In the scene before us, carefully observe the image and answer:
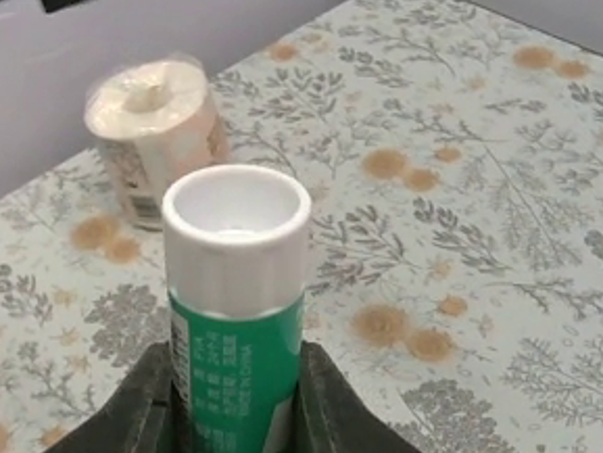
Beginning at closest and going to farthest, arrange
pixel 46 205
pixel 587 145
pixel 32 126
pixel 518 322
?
pixel 518 322 < pixel 587 145 < pixel 46 205 < pixel 32 126

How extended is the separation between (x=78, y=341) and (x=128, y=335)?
41mm

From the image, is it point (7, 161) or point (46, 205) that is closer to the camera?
point (46, 205)

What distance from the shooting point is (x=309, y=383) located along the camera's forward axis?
123 mm

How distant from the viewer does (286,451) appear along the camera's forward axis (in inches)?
4.91

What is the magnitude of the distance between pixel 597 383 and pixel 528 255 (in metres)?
0.12

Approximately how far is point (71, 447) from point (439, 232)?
0.59 m

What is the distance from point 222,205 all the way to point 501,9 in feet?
2.82

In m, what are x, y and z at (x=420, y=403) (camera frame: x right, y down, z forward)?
(0.079, 0.120, 0.554)

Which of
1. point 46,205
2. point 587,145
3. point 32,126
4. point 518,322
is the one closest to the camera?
point 518,322

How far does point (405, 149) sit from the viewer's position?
74.6cm

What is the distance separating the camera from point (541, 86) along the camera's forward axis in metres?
0.78

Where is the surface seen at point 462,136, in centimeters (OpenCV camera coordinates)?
(14.2, -7.9, 74.7)

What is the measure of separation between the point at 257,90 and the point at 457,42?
21.0 centimetres

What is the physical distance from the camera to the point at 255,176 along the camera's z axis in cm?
11.2

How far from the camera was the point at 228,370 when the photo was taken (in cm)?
11.1

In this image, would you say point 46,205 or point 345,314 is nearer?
point 345,314

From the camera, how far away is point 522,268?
62.6 cm

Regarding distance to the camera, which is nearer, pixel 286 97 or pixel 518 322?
pixel 518 322

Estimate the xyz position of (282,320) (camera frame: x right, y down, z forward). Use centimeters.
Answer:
(-0.3, 1.3, 11.0)

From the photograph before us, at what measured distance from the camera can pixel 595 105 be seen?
29.53 inches

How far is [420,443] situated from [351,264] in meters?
0.17

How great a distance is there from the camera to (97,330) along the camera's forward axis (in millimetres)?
644
